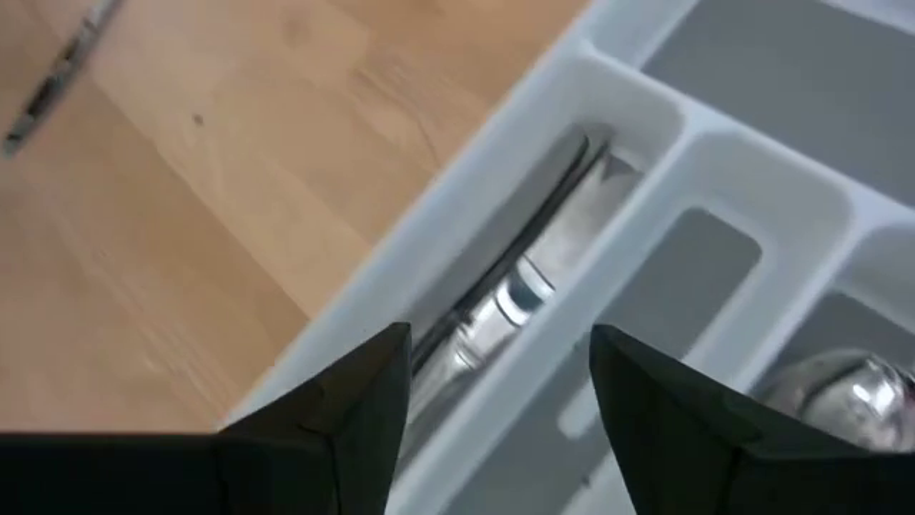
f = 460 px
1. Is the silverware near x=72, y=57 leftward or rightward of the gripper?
left
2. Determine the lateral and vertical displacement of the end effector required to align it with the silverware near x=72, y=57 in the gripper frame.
29.1 cm to the left and 7.7 cm up
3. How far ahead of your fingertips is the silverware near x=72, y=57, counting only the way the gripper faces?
approximately 26.5 cm
